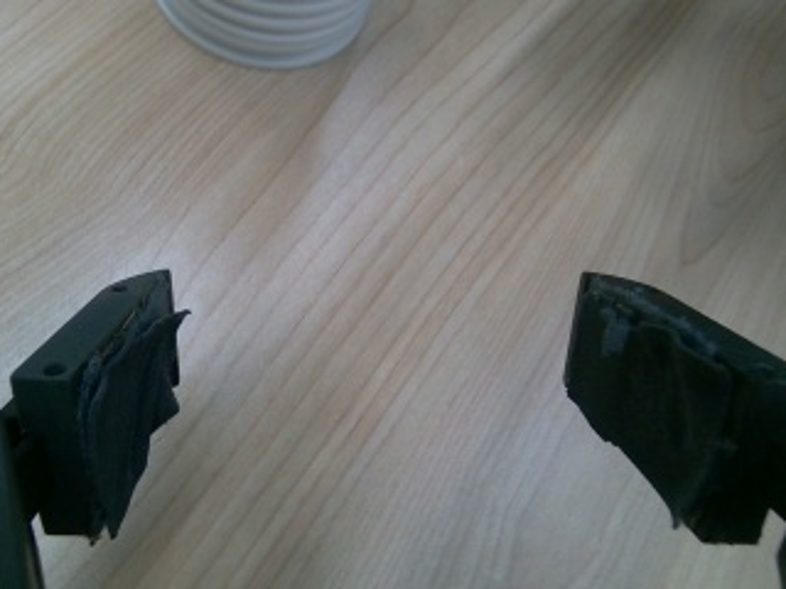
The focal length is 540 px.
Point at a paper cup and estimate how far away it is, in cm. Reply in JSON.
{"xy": [264, 33], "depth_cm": 15.2}
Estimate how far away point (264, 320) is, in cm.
13.9
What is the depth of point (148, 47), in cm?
15.9
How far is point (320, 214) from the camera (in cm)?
15.3
